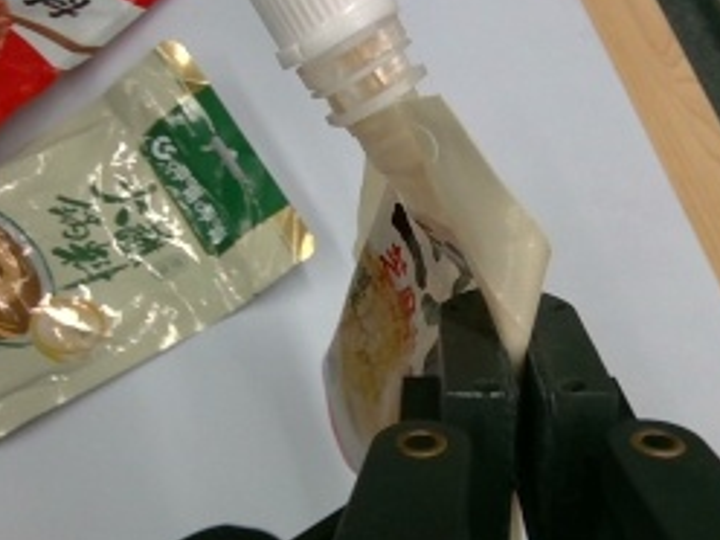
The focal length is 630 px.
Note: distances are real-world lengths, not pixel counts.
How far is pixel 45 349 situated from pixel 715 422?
0.35m

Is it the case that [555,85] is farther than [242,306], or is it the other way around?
[555,85]

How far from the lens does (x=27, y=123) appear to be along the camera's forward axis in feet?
1.12

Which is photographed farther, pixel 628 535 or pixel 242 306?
pixel 242 306

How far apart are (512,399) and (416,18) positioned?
0.37 metres

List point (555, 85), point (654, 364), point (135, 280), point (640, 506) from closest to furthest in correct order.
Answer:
point (640, 506) → point (135, 280) → point (654, 364) → point (555, 85)

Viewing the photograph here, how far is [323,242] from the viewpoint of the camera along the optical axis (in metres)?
0.34

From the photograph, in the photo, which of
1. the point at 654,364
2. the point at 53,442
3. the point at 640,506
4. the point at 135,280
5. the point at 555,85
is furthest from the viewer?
the point at 555,85

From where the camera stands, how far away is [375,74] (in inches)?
3.32

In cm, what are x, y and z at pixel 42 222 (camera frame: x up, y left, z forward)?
(2.1, 14.3, 31.0)

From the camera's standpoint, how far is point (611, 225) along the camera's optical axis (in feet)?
1.23

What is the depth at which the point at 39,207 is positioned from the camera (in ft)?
1.02

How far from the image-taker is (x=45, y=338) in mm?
295

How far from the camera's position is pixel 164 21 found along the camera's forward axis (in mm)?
374

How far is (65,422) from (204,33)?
221 millimetres

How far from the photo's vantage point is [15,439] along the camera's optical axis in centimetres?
29.0

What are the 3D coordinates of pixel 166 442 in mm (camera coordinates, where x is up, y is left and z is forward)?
(-79, 86, 297)

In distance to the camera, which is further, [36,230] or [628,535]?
[36,230]

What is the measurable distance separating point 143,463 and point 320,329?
101 mm

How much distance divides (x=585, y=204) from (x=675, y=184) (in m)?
0.09

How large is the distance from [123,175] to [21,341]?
0.09 meters

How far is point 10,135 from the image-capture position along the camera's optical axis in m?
0.34

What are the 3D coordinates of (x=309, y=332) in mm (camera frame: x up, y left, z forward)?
(-32, 24, 325)
